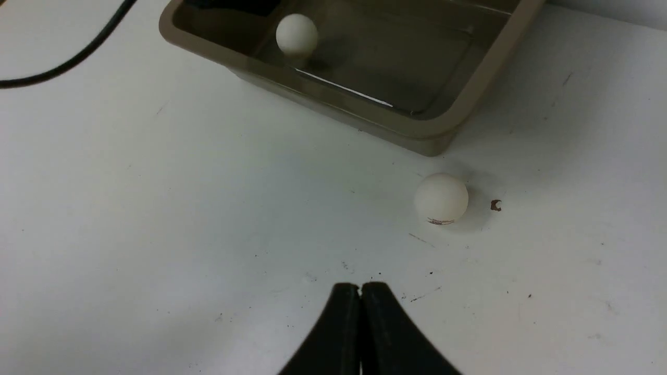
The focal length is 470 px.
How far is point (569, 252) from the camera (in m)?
0.344
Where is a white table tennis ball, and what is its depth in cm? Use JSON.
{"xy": [441, 196], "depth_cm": 34.6}
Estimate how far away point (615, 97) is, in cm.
38.5
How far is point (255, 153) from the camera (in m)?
0.456
